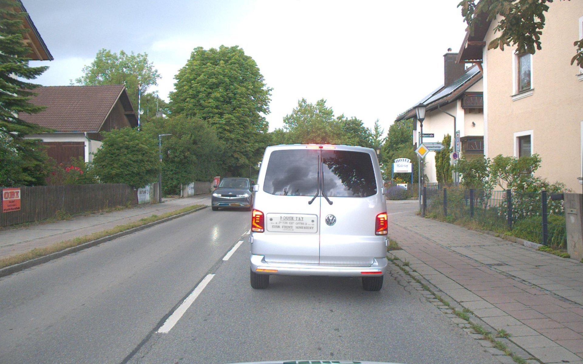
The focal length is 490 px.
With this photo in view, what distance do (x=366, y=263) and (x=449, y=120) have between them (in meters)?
34.7

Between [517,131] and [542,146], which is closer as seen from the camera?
[542,146]

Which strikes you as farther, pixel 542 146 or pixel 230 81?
pixel 230 81

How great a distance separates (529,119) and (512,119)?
1107mm

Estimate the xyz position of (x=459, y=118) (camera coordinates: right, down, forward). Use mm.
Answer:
(12236, -4353, 36748)

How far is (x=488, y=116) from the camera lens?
769 inches

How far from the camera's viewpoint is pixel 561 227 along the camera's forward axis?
10106 mm

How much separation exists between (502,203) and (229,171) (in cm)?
4566

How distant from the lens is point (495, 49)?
5.17 meters

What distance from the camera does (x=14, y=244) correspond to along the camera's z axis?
1050 cm

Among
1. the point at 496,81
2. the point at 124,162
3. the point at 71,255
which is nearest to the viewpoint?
the point at 71,255

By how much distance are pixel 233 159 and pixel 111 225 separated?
33.0 m

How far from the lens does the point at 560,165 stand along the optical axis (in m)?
15.0

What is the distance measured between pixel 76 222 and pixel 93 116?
24.9 meters

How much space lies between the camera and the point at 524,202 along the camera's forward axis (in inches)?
489

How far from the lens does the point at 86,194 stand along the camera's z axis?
18130mm

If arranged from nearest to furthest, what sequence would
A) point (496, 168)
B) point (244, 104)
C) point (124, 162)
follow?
point (496, 168), point (124, 162), point (244, 104)

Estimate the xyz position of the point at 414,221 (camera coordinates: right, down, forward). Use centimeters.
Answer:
(406, 140, 1692)

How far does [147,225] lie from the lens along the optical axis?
15.4m

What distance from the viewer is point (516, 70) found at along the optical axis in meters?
17.5

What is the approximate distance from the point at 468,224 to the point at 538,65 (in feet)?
19.1

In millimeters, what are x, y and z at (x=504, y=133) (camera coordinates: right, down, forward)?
(7784, -1620, 18341)

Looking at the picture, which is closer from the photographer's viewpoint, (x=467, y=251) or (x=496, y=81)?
(x=467, y=251)
